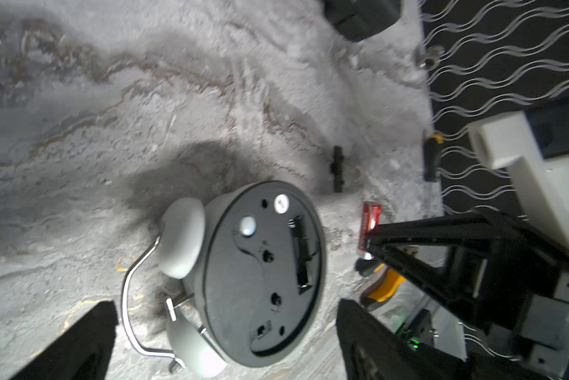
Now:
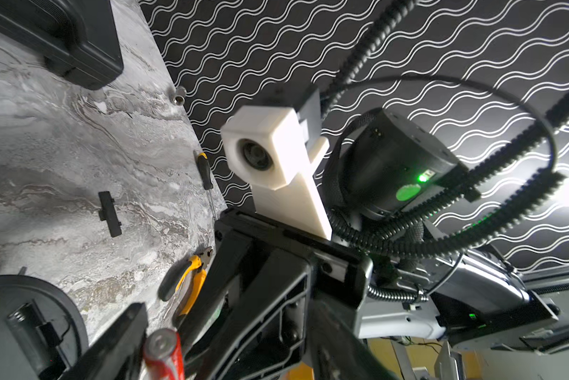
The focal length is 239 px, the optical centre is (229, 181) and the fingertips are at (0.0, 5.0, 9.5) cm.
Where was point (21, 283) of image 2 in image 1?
[301, 198]
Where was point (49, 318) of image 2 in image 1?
[307, 236]
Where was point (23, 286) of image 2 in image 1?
[301, 201]
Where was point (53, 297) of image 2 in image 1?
[314, 220]
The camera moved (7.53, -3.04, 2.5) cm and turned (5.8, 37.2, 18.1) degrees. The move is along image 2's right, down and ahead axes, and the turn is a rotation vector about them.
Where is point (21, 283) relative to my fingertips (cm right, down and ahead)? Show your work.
In image 1: (301, 198)
Lens distortion: small
With the camera's turn undone = (301, 198) rotated by (-5.8, -37.2, -18.1) degrees = (149, 225)
Parallax in x = 149 − 21 = 128 px
Pixels from centre = 149 − 229 = -80 px
Depth = (focal length × move right − pixels from centre × move ahead) / parallax = (239 × 7.53 − (-80) × 2.5) / 128 = (1799.67 − (-200)) / 128 = 1999.67 / 128 = 15.6 cm
Right of the camera ≈ -13.6 cm
Down from the camera ≈ 6.3 cm
Offset = (right, down, depth) − fingertips = (-13.6, 6.3, 15.6) − (0.0, 5.0, 9.5) = (-13.6, 1.3, 6.1) cm
Between the fingers? no
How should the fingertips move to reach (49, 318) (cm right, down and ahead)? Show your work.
In image 1: (307, 236)
Lens distortion: small
With the camera's turn undone = (307, 236) rotated by (-5.8, -37.2, -18.1) degrees = (167, 259)
Parallax in x = 167 − 49 = 118 px
Pixels from centre = 167 − 229 = -62 px
Depth = (focal length × move right − pixels from centre × move ahead) / parallax = (239 × 7.53 − (-62) × 2.5) / 118 = (1799.67 − (-155)) / 118 = 1954.67 / 118 = 16.6 cm
Right of the camera ≈ -12.5 cm
Down from the camera ≈ 9.0 cm
Offset = (right, down, depth) − fingertips = (-12.5, 9.0, 16.6) − (0.0, 5.0, 9.5) = (-12.5, 4.0, 7.1) cm
Between the fingers? no
